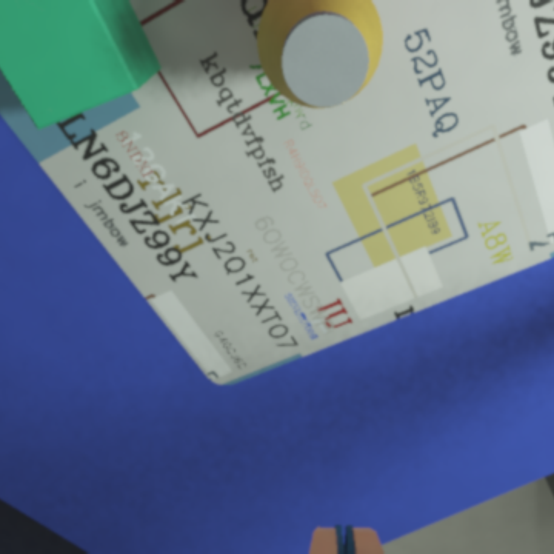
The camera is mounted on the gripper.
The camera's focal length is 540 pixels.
Would you say the block is left or right of the gripper?
Answer:
Left.
left or right to line up w/ the spot at pixel (90, 28)?
Answer:
Left.
distance gripper fingertips→the bottle, in millimetres?
Answer:
About 151 millimeters.
Looking down the gripper's axis, how far ahead of the tips is the block, in millimetres?
Answer:
About 212 millimeters.
